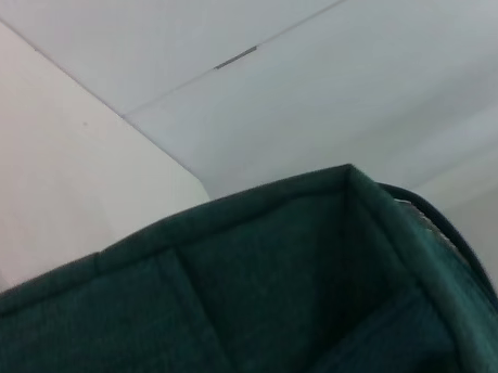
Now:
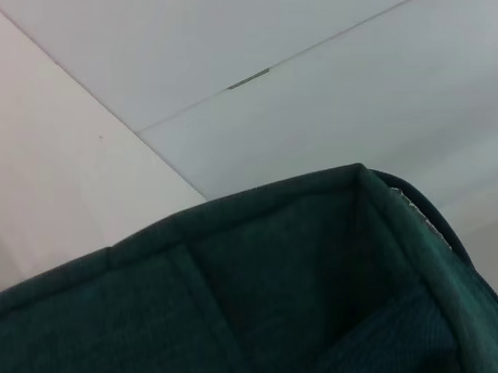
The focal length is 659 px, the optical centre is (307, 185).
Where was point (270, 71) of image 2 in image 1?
[258, 48]
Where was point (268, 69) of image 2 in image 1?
[255, 47]
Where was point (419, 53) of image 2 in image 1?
[411, 24]
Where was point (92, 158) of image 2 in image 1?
[77, 147]
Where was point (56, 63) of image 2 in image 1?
[35, 49]
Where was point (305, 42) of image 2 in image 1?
[292, 18]
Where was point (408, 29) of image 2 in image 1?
[398, 0]
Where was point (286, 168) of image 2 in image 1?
[280, 144]
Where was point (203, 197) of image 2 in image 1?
[196, 177]
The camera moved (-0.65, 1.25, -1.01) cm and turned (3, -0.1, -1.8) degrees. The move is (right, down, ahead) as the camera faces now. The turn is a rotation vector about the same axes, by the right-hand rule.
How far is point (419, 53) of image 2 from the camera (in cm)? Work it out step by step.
Same point in image 1: (411, 24)
Lens distortion: small
Without the rotation = (411, 24) rotated by (-3, 0.1, 1.8) degrees = (415, 63)
Shift in y = 63 − 53 = 10 px
Pixels from centre = 63 − 185 = -122 px
Depth = (focal length × move down − pixels from centre × move ahead) ÷ shift = (659 × 1.25 − (-122) × (-1.01)) ÷ 10 = (823.75 − 123.22) ÷ 10 = 700.53 ÷ 10 = 70.1 cm
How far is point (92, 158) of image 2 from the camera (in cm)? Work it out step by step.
Same point in image 1: (77, 147)
Lens distortion: small
Without the rotation = (77, 147) rotated by (-3, 0.1, 1.8) degrees = (79, 174)
Shift in y = 174 − 158 = 16 px
Pixels from centre = 174 − 185 = -11 px
Depth = (focal length × move down − pixels from centre × move ahead) ÷ shift = (659 × 1.25 − (-11) × (-1.01)) ÷ 16 = (823.75 − 11.11) ÷ 16 = 812.64 ÷ 16 = 50.8 cm
